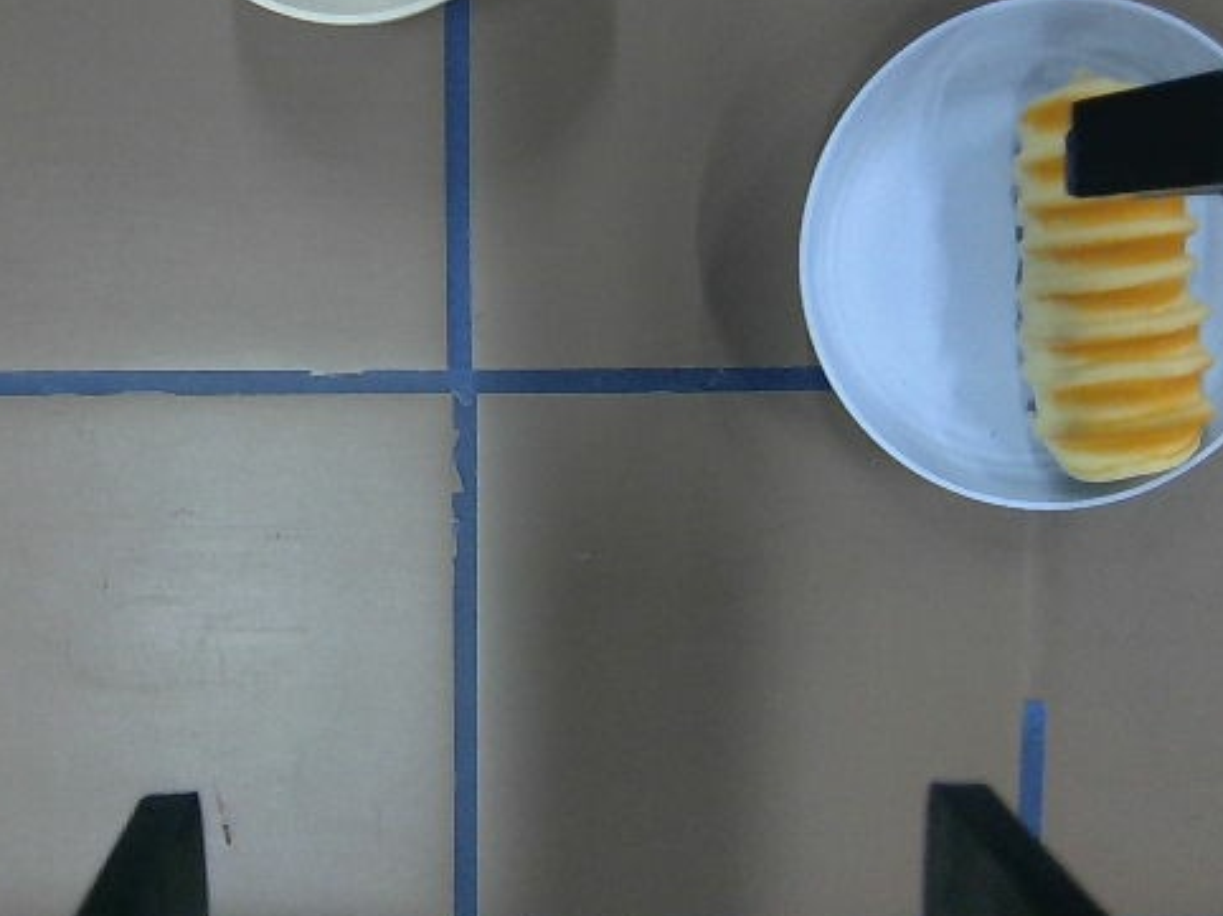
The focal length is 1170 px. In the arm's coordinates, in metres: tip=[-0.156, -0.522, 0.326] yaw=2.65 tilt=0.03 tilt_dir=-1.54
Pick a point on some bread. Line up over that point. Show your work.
Bread: at (1110, 315)
Spot straight below the gripper: (509, 465)
Offset right in the picture ≈ 0.221 m
Offset up in the picture ≈ 0.062 m
Picture right, in the arm's axes = (cos(yaw), sin(yaw)) = (cos(2.65), sin(2.65)) = (-0.882, 0.472)
Picture up, in the arm's axes = (-sin(yaw), cos(yaw)) = (-0.472, -0.882)
Move = offset right * picture right + offset up * picture up = 0.221 * (-0.882, 0.472) + 0.062 * (-0.472, -0.882) = (-0.224, 0.050) m
New position = tip + move = (-0.156, -0.522) + (-0.224, 0.050) = (-0.380, -0.472) m
Distance to move = sqrt((-0.224)^2 + 0.050^2) = 0.230 m
Already lined up (within 0.02 m)? 0.230 >= 0.02, so no
